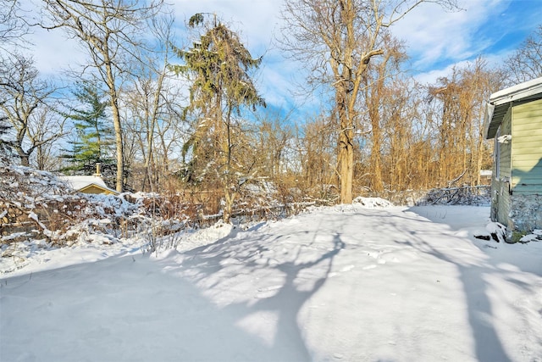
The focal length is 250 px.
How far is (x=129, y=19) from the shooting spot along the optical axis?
4.30 metres

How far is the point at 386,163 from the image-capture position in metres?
17.4

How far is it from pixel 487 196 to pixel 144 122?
2137 cm

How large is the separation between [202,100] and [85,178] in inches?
402

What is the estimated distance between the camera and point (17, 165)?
518 centimetres

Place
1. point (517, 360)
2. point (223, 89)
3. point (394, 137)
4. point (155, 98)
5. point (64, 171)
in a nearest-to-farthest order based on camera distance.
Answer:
1. point (517, 360)
2. point (223, 89)
3. point (155, 98)
4. point (394, 137)
5. point (64, 171)

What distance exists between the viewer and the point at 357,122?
50.8ft

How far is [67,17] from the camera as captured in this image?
177 inches

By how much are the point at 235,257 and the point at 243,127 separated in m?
5.79

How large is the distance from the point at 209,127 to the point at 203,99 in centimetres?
188

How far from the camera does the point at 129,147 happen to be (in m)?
23.4

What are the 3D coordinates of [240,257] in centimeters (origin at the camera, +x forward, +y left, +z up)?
(426, 52, -128)

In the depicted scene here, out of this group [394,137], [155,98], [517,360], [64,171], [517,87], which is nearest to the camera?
[517,360]

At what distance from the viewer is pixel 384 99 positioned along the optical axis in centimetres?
1666

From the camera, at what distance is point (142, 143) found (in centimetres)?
1812

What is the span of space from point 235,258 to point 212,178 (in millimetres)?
4923

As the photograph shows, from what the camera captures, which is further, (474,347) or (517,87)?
(517,87)

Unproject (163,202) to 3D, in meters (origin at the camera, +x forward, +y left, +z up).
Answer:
(7.56, 3.23, -0.63)

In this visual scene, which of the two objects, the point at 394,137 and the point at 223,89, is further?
the point at 394,137

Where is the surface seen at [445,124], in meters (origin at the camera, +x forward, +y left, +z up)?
(17.97, -12.43, 4.03)

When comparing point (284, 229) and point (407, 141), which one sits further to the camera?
point (407, 141)

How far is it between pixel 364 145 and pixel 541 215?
13279mm

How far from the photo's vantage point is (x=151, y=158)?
1706 centimetres
